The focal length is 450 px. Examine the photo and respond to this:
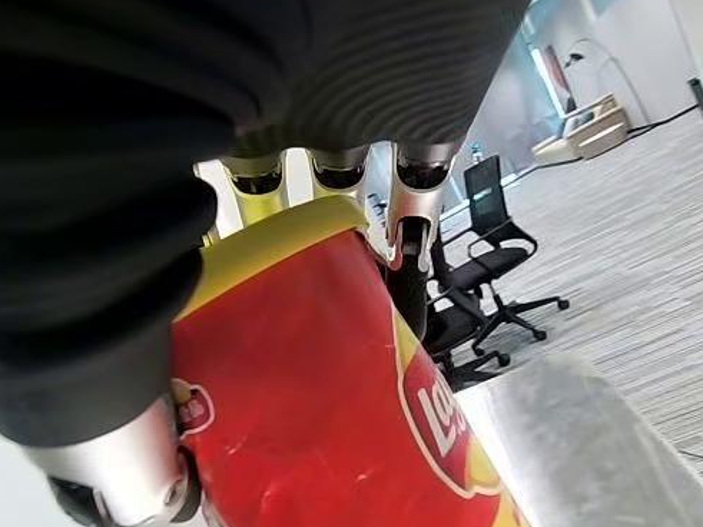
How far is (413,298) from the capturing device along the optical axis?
0.509 feet

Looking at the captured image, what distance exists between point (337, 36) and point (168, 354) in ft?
0.19

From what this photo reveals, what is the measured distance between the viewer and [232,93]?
6.3cm

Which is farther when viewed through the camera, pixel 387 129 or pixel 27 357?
pixel 387 129

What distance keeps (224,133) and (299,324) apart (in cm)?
4.3

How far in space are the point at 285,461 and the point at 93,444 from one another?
0.03 m

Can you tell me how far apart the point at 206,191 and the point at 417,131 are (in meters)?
0.05

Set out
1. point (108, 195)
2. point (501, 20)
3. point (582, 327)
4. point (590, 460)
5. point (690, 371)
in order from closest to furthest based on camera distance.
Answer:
point (108, 195) < point (501, 20) < point (590, 460) < point (690, 371) < point (582, 327)

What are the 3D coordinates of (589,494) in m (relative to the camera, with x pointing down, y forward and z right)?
(0.152, 0.285, 0.156)

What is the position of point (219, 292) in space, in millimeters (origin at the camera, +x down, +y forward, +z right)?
(6, 92, -27)

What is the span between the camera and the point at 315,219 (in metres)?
0.10

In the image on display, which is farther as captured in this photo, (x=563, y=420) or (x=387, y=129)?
(x=563, y=420)

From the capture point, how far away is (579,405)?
0.38 m

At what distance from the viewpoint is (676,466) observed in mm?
278

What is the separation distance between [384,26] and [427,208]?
0.07 metres

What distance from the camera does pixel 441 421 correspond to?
0.10 m

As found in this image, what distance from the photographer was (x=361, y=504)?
0.08 meters

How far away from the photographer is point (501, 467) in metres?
0.34

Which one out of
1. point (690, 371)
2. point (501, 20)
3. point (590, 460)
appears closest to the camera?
point (501, 20)

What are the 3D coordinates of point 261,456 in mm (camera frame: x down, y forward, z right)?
(38, 84, -18)

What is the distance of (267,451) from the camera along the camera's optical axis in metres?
0.09
